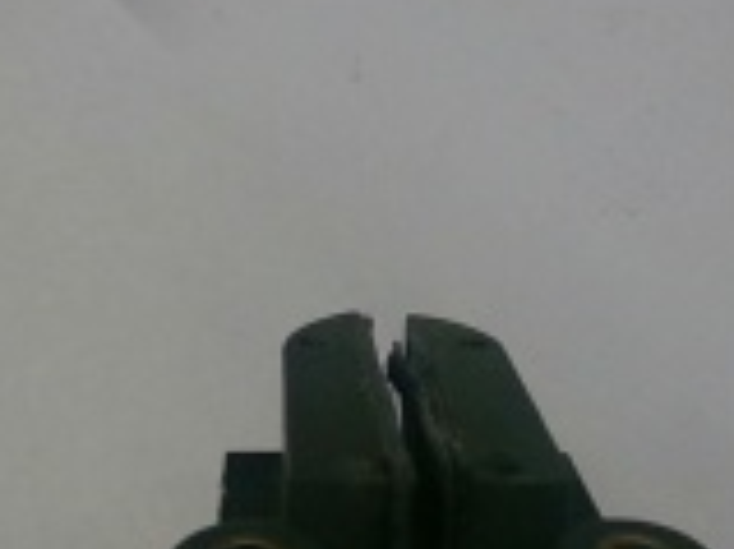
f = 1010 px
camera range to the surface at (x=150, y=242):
212 mm
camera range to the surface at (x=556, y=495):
76 mm
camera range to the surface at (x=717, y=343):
198 mm
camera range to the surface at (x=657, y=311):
203 mm
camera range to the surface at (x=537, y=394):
192 mm
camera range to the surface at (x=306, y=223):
215 mm
